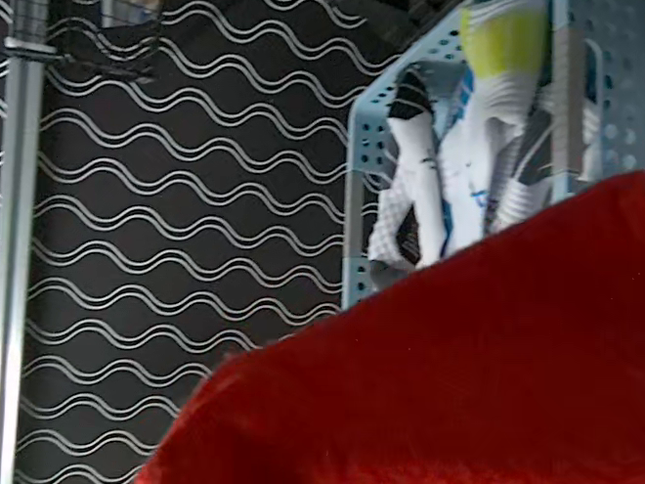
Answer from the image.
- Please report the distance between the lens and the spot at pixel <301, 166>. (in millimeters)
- 786 millimeters.
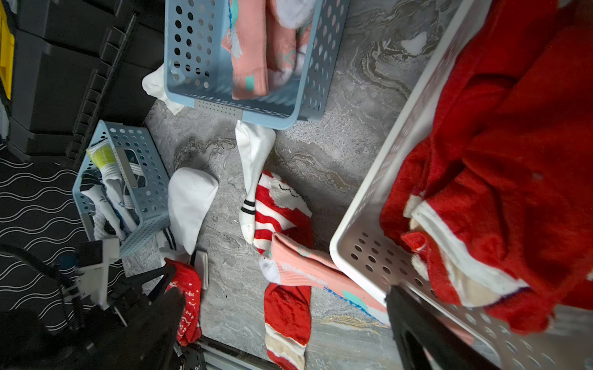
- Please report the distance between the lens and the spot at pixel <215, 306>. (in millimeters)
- 424 millimeters.
